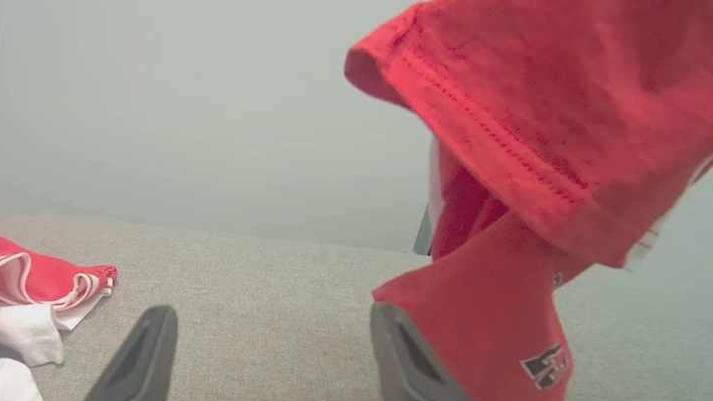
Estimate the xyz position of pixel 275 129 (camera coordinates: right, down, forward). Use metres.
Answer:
(-0.108, -0.095, 0.673)

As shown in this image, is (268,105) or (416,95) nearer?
(416,95)

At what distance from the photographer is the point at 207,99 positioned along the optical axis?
0.640m

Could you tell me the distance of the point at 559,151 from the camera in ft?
0.523

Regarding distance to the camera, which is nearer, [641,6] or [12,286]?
[641,6]

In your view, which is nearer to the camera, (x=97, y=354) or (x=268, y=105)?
(x=97, y=354)

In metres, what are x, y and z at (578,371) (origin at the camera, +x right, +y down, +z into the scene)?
(0.153, 0.119, 0.357)

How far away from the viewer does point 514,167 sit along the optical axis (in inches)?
6.17

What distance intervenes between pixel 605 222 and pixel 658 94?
39 mm

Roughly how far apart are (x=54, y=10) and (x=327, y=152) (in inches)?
15.02

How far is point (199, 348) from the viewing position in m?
0.290

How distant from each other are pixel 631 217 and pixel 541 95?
0.045m

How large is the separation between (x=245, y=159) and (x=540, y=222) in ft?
1.866

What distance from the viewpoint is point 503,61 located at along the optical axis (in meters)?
0.159

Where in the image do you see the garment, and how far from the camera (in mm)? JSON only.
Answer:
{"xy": [539, 174], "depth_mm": 157}

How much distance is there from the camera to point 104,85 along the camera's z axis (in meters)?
0.607

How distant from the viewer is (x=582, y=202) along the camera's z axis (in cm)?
15.5

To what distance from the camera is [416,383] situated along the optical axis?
8.1cm
